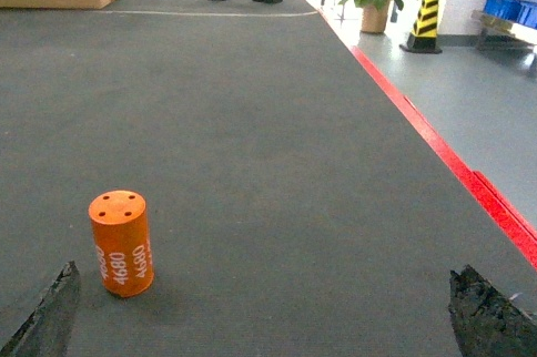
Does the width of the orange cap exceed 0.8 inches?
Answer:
yes
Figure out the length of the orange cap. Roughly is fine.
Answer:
I'd guess 4 inches.
